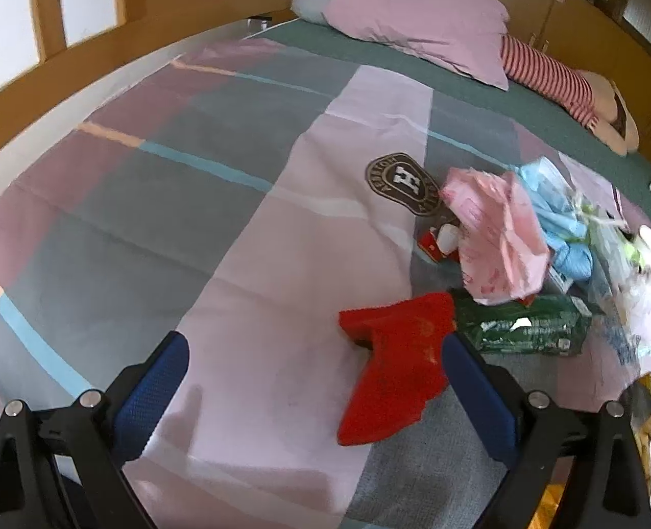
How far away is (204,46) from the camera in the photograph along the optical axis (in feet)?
1.430

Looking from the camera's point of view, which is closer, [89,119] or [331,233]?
[331,233]

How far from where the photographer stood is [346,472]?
0.141 meters

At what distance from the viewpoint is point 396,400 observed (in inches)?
5.58

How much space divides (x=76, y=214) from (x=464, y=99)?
604mm

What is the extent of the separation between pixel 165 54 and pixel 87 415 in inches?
21.71

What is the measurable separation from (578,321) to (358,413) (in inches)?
7.75

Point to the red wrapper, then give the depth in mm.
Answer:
[396, 373], 144 mm

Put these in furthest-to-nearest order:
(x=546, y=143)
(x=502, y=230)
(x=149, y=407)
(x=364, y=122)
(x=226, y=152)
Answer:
(x=546, y=143), (x=364, y=122), (x=226, y=152), (x=502, y=230), (x=149, y=407)

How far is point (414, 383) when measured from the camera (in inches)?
5.54

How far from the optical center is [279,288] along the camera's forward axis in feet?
0.658

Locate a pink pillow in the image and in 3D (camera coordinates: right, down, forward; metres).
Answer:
[419,33], at (0.226, -0.529, 0.559)

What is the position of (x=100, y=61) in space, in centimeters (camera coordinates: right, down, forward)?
(-31.2, -27.8, 28.0)

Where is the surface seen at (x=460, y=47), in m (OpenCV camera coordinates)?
(0.327, -0.504, 0.559)

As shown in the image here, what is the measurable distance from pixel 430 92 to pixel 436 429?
0.505 meters

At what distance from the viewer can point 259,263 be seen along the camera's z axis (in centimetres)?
20.9

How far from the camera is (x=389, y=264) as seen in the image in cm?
22.5

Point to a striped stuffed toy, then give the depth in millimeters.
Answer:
(552, 77), 653 millimeters

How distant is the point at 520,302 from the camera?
0.189 m

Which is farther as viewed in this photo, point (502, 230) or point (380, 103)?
point (380, 103)
